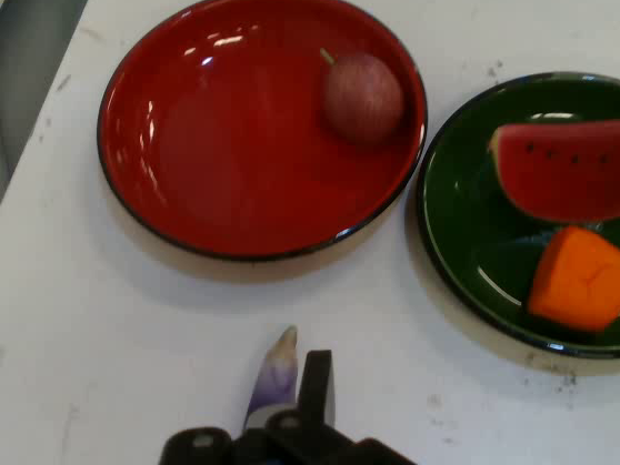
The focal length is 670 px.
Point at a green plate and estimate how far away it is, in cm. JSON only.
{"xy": [485, 246], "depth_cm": 48.8}
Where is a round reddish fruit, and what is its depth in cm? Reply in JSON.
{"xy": [363, 99], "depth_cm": 48.3}
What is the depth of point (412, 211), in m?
0.505
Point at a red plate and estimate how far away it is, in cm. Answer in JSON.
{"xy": [220, 154], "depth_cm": 52.8}
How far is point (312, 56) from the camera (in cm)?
55.9
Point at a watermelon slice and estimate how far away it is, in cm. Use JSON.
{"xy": [601, 169], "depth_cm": 45.3}
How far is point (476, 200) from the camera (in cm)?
50.5
